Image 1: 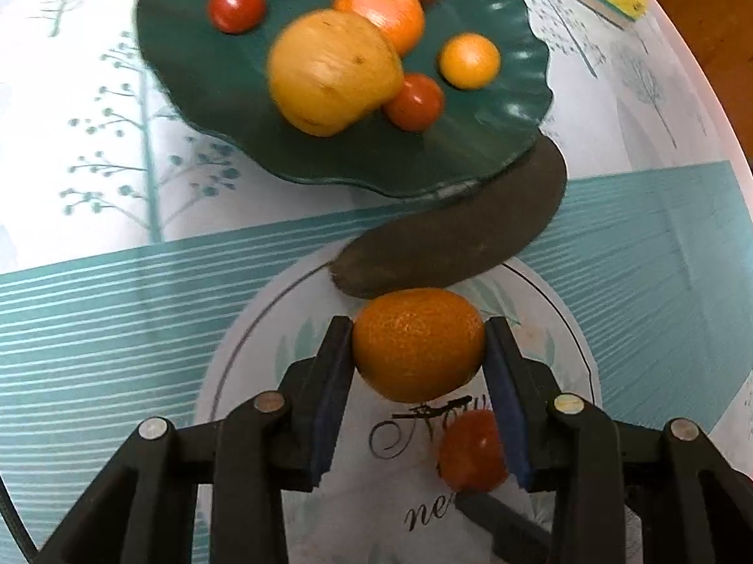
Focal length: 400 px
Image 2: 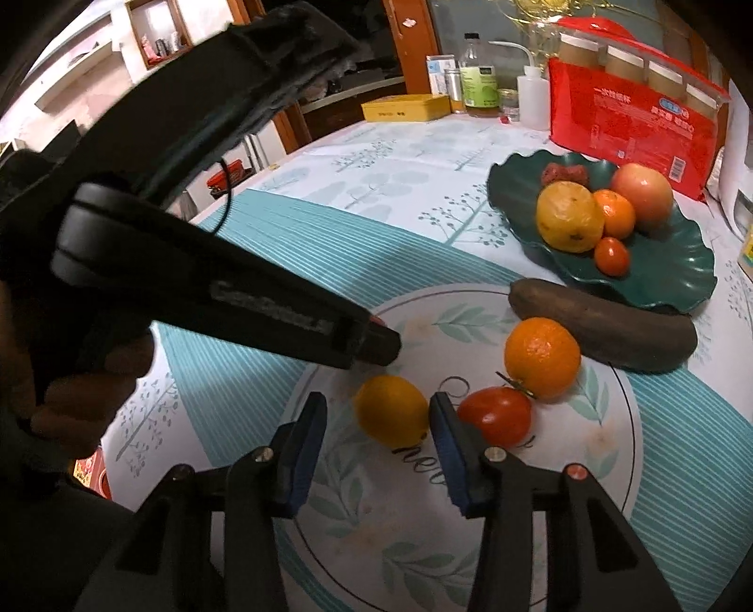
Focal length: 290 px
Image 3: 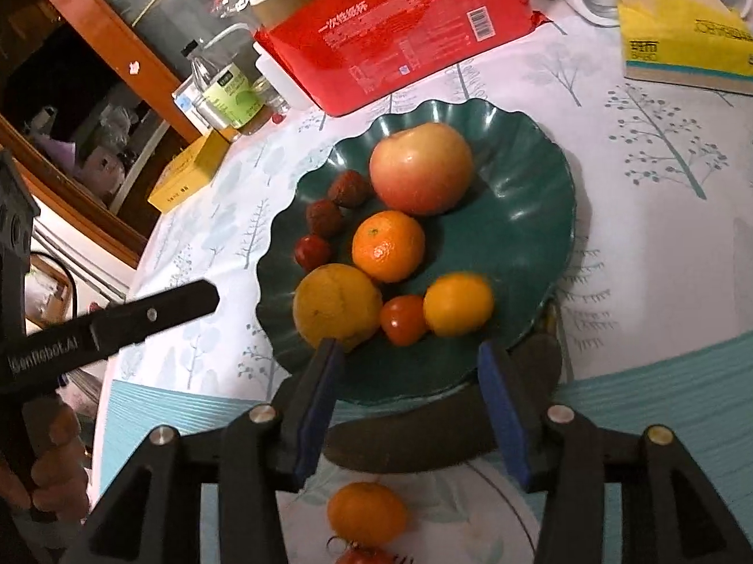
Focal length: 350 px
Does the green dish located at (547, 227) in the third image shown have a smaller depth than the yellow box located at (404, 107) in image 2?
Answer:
yes
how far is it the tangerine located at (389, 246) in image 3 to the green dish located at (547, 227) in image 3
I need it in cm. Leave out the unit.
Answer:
9.1
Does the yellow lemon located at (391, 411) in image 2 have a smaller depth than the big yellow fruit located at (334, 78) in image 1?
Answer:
yes
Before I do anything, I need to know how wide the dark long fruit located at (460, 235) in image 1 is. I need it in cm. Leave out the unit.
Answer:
3.4
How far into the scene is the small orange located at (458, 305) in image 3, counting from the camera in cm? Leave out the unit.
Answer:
15.9
